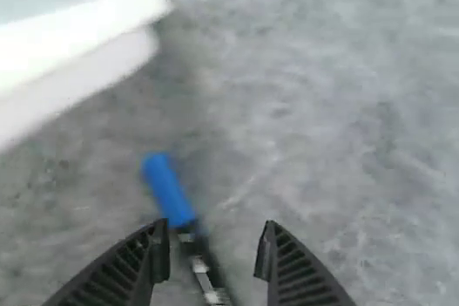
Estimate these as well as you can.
I'm curious how wide the blue cap is. (Unit: millimetres) Digits only. Answer: 11
The grey mat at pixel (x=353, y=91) from the blue cap at pixel (x=166, y=189), distance? (Unit: millimetres) Digits only. Answer: 87
What's your best estimate of how long the blue cap is? (Unit: millimetres) Digits only. Answer: 29
Depth estimate for the blue cap, please. (Unit: millimetres) Digits only. Answer: 136
How far is the grey mat from where the picture was taken? (Unit: millimetres) Digits only. Answer: 161
